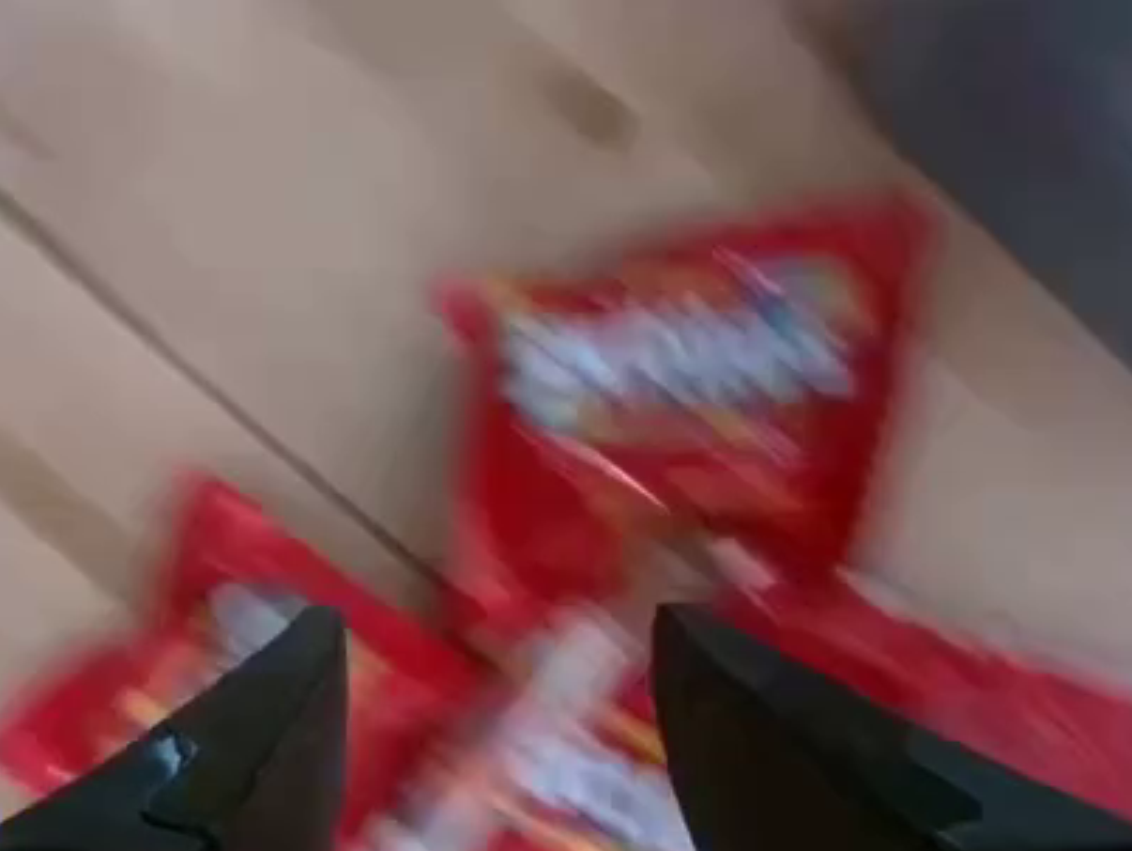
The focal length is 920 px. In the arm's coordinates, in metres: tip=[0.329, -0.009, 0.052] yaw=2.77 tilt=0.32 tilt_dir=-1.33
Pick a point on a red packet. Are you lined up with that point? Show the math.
Red packet: at (237, 576)
Going straight down, the gripper lands at: (549, 588)
Offset right in the image: about -0.054 m
Offset up in the image: about 0.000 m
Image right, in the arm's axes = (cos(yaw), sin(yaw)) = (cos(2.77), sin(2.77)) = (-0.932, 0.363)
Image up, in the arm's axes = (-sin(yaw), cos(yaw)) = (-0.363, -0.932)
Move = offset right * image right + offset up * image up = -0.054 * (-0.932, 0.363) + 0.000 * (-0.363, -0.932) = (0.050, -0.020) m
New position = tip + move = (0.329, -0.009) + (0.050, -0.020) = (0.379, -0.029) m
Length of the move = sqrt(0.050^2 + (-0.020)^2) = 0.054 m
Lined up (within 0.02 m)? 0.054 >= 0.02, so no
